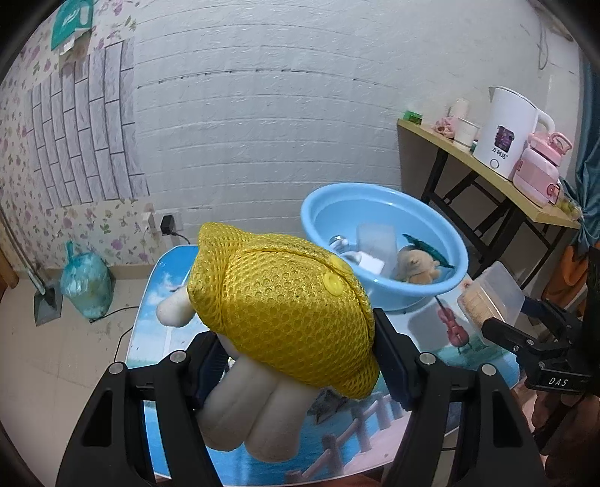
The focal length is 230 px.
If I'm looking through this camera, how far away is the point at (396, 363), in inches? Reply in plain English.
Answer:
2.8 in or so.
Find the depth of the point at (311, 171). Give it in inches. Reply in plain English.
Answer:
It's roughly 30.5 in from the lens.
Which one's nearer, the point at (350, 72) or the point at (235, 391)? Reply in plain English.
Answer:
The point at (235, 391) is closer.
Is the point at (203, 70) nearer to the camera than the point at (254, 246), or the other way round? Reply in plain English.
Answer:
The point at (254, 246), by the look of it.
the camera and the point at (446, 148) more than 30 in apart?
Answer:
No
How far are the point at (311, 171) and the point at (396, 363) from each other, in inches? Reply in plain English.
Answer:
Roughly 30.4 in.
